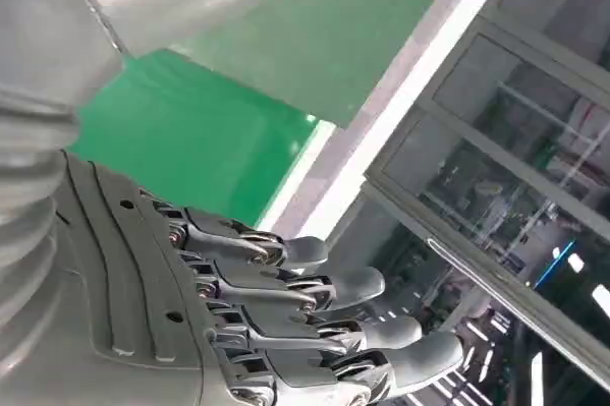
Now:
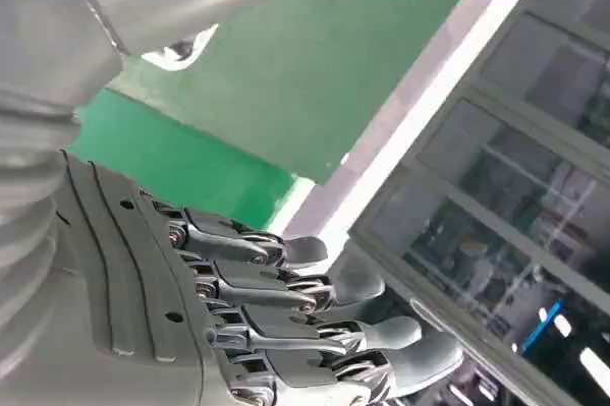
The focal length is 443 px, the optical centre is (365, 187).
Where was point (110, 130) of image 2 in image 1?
[142, 80]
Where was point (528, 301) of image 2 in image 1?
[542, 239]
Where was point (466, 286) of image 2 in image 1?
[481, 225]
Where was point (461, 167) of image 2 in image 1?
[477, 107]
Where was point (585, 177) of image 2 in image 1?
[604, 115]
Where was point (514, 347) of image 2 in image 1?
[528, 283]
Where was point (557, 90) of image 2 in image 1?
[579, 23]
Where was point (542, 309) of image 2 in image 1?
[556, 248]
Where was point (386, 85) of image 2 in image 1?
[406, 25]
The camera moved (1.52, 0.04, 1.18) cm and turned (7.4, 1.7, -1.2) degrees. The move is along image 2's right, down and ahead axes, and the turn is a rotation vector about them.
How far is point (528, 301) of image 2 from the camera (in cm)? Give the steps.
Match in image 1: (542, 239)
Lens distortion: small
With the camera's turn undone = (542, 239) rotated by (-7.4, -1.7, 1.2) degrees = (529, 301)
Shift in x = 529 − 528 = 1 px, too small to triangulate
Depth ≈ 241.3 cm
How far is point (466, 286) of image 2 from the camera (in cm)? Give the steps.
Match in image 1: (481, 225)
Lens distortion: small
With the camera's turn undone = (481, 225) rotated by (-7.4, -1.7, 1.2) degrees = (468, 285)
Shift in x = 468 − 466 = 2 px, too small to triangulate
Depth ≈ 254.1 cm
